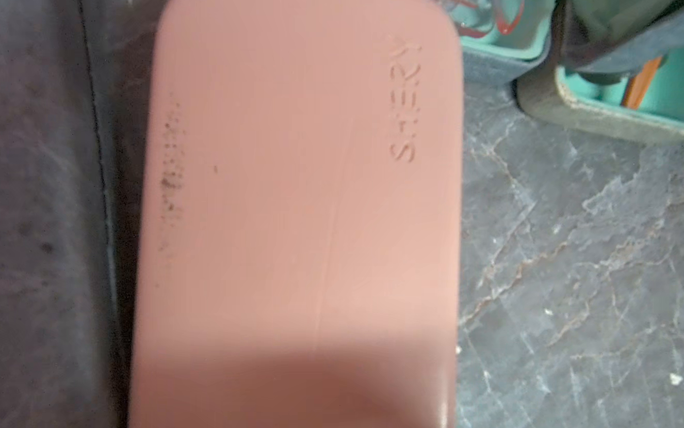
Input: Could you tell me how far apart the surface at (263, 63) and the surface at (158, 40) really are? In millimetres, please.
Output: 25 mm
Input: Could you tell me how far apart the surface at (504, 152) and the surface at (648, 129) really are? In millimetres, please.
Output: 48 mm
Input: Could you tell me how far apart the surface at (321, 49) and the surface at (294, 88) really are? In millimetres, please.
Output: 11 mm
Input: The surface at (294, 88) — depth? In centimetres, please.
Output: 8.1 cm
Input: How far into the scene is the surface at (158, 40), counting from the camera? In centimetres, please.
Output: 7.8 cm
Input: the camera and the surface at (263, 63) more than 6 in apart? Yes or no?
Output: no
